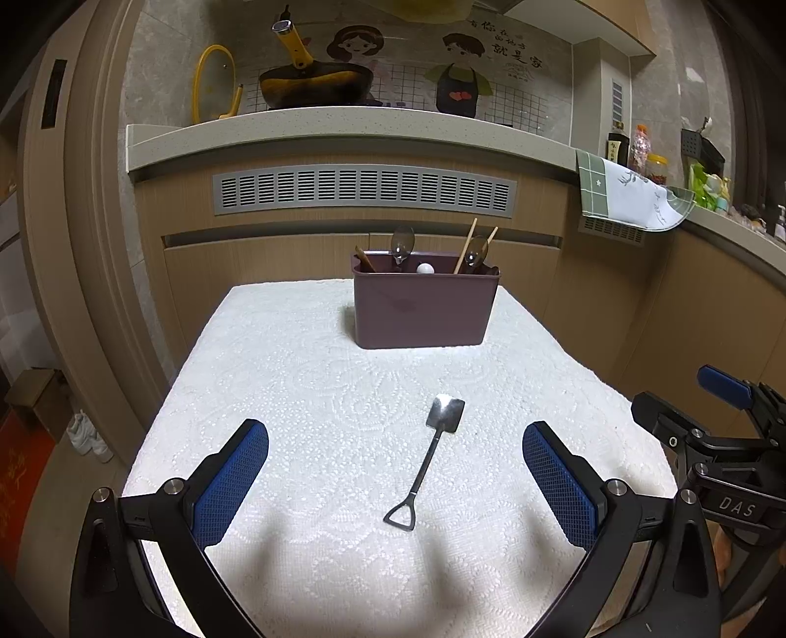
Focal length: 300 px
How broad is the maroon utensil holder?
about 178mm

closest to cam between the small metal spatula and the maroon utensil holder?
the small metal spatula

